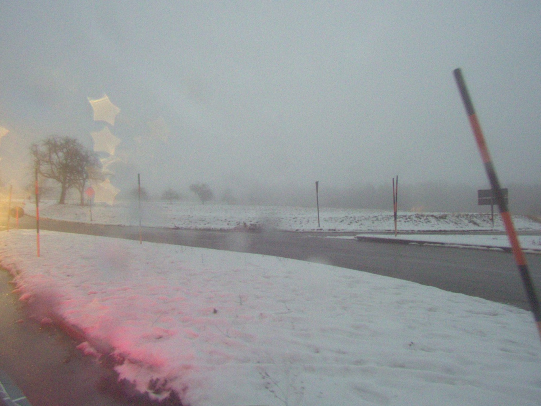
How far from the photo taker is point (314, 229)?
784 inches

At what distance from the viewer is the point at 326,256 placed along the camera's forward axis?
30.4 feet

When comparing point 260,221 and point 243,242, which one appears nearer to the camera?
point 243,242

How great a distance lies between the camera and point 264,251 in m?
10.2

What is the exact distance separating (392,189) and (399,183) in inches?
14.5

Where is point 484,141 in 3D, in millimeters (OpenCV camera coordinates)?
(1392, -386, 2245)

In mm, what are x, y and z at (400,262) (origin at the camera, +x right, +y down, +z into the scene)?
(3104, 1385, 8163)

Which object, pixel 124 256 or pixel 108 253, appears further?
pixel 108 253

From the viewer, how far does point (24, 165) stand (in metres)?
40.9

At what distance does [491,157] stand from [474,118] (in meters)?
0.27

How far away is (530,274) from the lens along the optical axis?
7010 mm

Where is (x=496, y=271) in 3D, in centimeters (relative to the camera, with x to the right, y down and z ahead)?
(473, 140, 723)

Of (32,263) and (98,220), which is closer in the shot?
(32,263)

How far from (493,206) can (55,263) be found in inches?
1255

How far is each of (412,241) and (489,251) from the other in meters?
2.26

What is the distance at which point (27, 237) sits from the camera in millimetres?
13271

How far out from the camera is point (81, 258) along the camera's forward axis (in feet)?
26.7

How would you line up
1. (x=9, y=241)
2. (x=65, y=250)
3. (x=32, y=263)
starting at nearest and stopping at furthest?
1. (x=32, y=263)
2. (x=65, y=250)
3. (x=9, y=241)

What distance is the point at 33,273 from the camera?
21.6 feet

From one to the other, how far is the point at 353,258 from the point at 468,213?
30.5 m

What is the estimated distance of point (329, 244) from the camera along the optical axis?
1219 cm

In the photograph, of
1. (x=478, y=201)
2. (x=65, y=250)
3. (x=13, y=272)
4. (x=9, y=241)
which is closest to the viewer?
(x=13, y=272)

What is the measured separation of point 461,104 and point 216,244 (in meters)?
10.5
